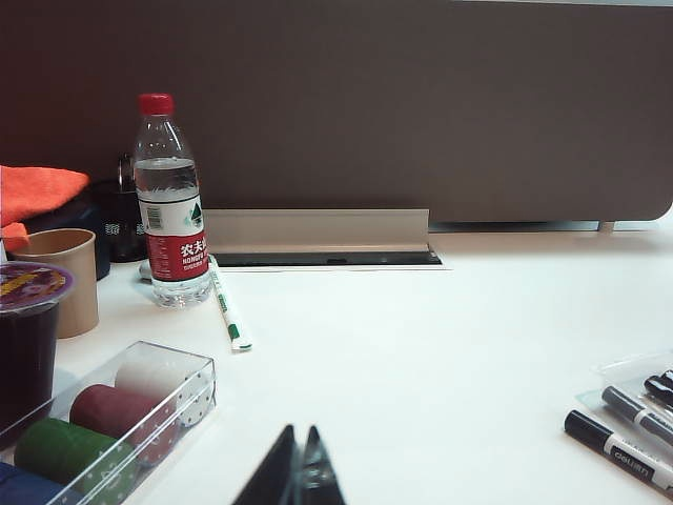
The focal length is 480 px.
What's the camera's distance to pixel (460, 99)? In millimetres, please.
That's 688 millimetres.

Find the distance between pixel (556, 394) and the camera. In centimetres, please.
It's 40.8 centimetres away.

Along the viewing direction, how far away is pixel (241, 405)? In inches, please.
Its depth is about 15.3 inches.

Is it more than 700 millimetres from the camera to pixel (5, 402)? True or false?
false

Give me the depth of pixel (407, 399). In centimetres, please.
Maybe 39.8 centimetres.

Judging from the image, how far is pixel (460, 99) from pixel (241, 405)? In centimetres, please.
Somewhere around 52.0 centimetres.

